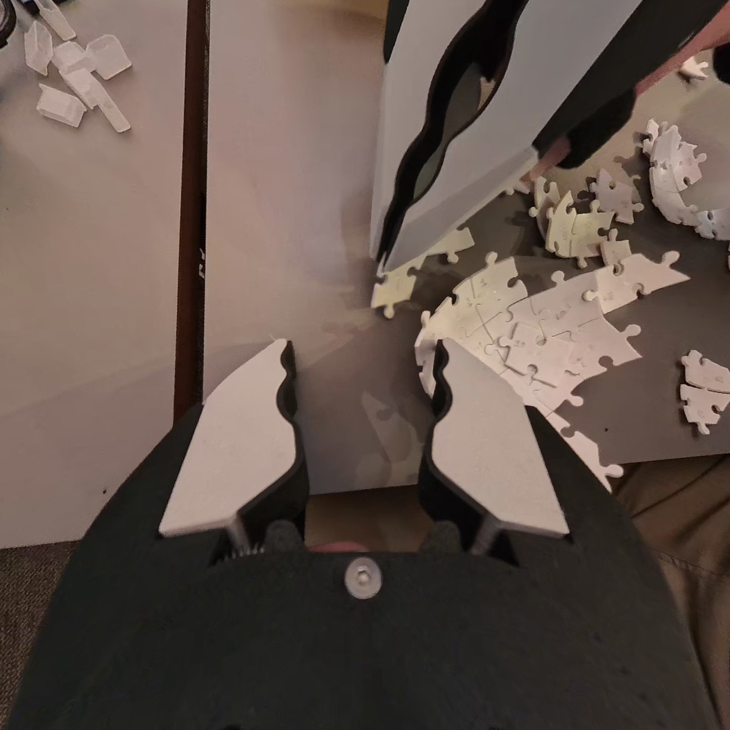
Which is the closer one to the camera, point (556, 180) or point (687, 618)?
point (556, 180)

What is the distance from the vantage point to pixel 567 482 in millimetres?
68

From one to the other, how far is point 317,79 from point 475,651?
23.2cm

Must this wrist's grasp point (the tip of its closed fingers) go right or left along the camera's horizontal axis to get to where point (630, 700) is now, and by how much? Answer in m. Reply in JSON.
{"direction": "right", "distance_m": 0.033}

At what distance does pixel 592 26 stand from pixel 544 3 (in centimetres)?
1.4

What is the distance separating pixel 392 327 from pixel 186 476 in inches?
4.46

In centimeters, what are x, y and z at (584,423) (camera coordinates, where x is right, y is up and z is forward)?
(12.6, -3.4, 17.5)

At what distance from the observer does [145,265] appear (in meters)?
0.146

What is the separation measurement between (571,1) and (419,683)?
0.145 m

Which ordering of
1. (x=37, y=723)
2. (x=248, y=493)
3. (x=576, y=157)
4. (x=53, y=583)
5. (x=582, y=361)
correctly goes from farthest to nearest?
(x=53, y=583), (x=582, y=361), (x=576, y=157), (x=248, y=493), (x=37, y=723)

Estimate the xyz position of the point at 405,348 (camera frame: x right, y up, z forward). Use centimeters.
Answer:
(2.1, 0.8, 15.8)

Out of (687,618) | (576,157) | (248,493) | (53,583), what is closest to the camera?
(248,493)

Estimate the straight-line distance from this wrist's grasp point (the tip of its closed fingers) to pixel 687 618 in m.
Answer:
0.318

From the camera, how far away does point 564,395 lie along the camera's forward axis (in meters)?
0.168

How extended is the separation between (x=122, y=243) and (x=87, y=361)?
5.7 cm

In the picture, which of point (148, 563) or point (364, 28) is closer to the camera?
point (148, 563)

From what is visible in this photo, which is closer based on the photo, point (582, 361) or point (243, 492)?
point (243, 492)

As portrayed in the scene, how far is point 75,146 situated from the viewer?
0.478 ft

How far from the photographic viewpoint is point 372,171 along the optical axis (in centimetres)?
16.6

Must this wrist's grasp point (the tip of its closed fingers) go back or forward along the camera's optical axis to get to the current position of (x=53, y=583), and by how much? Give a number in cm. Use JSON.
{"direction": "forward", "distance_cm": 51.4}

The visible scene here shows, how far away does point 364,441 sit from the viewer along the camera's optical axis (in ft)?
0.486

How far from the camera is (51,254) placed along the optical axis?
139 mm

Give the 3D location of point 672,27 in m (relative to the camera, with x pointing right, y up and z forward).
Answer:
(0.071, 0.079, 0.071)

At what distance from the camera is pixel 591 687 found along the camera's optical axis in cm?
3.9

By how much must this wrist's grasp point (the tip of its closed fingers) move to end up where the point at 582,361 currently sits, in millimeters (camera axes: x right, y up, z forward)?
(121, -8, 28)

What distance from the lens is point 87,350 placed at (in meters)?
0.137

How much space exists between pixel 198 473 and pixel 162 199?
0.148 meters
